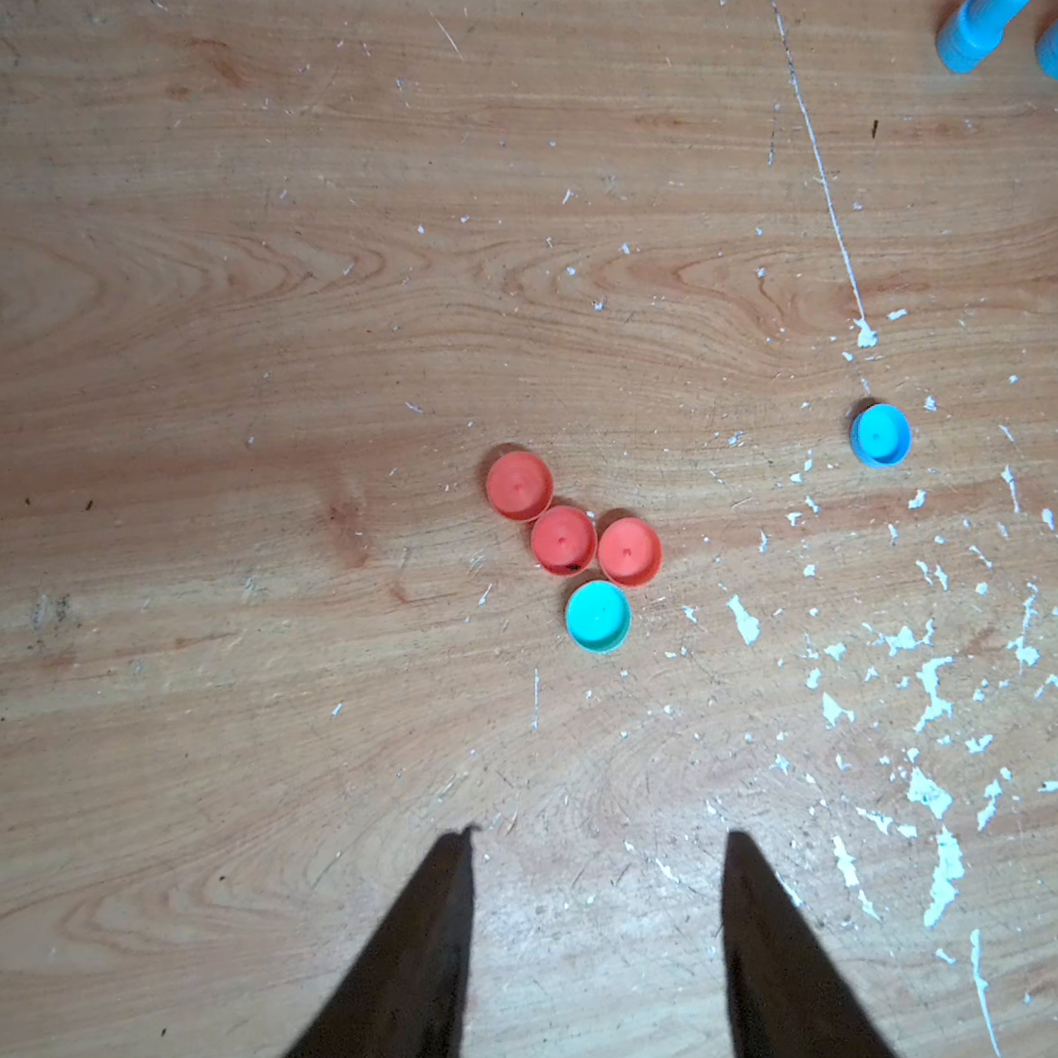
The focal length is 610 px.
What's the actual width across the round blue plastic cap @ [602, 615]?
0.027 m.
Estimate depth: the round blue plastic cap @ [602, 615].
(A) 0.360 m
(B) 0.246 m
B
